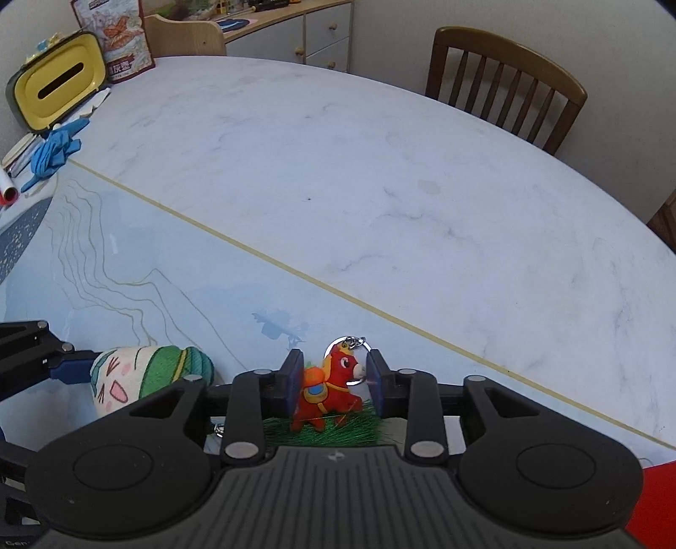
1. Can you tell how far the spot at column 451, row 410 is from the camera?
around 0.086 m
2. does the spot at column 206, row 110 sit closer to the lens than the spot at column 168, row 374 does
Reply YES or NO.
NO
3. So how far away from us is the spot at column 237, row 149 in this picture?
around 0.284 m
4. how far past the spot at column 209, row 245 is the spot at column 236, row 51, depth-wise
around 0.251 m
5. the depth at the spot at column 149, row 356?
around 0.136 m
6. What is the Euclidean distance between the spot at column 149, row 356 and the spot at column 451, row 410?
around 0.137 m
